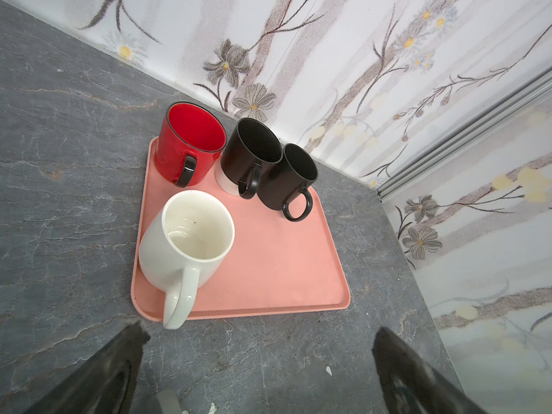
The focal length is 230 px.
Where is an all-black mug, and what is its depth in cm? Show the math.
Position in the image: (288, 180)
Opposite edges: (274, 209), (312, 159)
Apparent size = sqrt((312 - 274)^2 + (209 - 159)^2) = 63 px
Real size ≈ 11.4 cm
Distance = focal length * real size / apparent size = 230 * 11.4 / 63 = 41.6 cm
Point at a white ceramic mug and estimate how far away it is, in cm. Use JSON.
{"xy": [187, 240], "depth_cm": 31.4}
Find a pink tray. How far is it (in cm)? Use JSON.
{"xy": [279, 273], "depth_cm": 38.7}
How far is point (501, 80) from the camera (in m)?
0.604
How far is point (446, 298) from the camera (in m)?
0.660
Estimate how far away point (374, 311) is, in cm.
48.2
